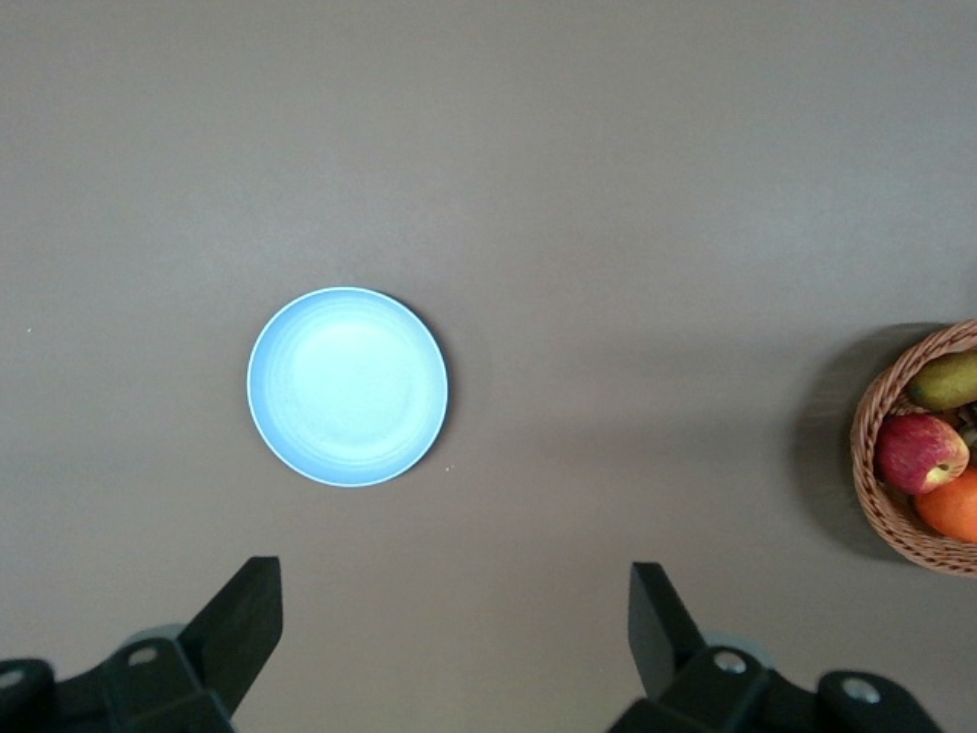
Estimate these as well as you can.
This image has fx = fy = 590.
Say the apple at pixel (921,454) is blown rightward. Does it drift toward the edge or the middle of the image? The edge
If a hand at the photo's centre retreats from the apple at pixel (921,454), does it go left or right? Left
